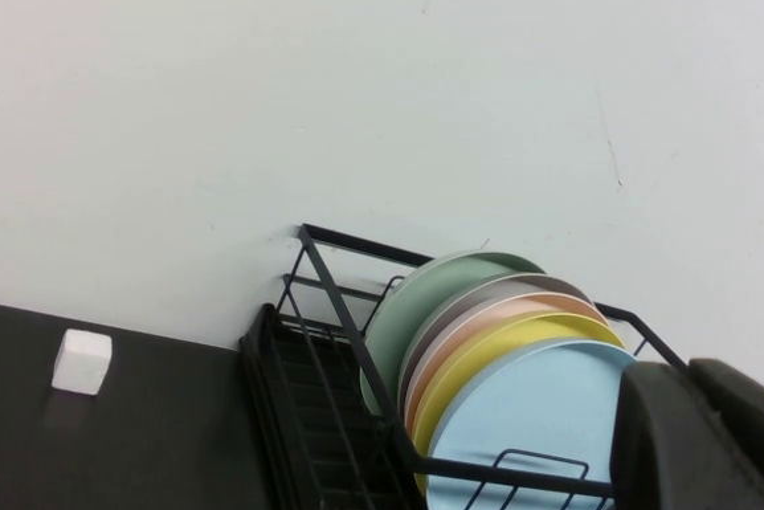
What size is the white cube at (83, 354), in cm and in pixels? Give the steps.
Physical span ≈ 4.4 cm
Edges: (76, 391), (88, 332)
Apparent span = √((88 − 76)² + (391 − 332)²) = 60 px
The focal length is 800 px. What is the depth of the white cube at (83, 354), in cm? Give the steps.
Depth = focal length × physical span / apparent span = 800 × 4.4 / 60 = 58.7 cm
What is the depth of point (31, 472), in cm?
52.0
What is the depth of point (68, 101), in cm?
63.6
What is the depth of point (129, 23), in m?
0.625
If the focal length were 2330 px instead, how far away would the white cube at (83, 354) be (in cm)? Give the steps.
Depth = focal length × physical span / apparent span = 2330 × 4.4 / 60 = 170.9 cm
